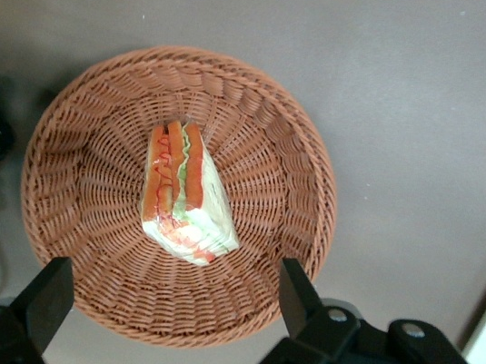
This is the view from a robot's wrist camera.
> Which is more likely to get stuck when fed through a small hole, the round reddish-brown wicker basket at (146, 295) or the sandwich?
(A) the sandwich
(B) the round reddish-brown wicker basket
(B)
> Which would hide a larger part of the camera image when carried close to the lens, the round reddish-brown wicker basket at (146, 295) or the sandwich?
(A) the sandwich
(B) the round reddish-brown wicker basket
(B)
